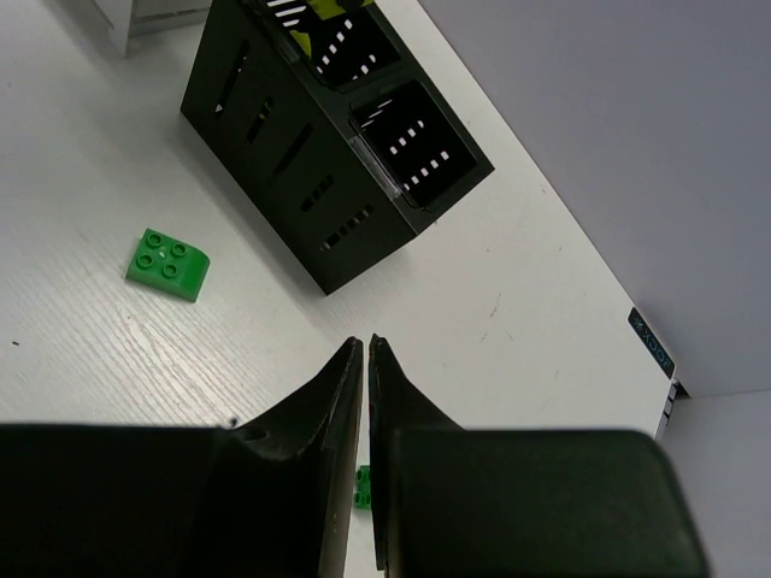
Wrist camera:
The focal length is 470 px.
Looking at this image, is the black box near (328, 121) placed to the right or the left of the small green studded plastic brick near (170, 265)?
right
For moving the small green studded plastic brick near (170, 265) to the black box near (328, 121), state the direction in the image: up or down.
up
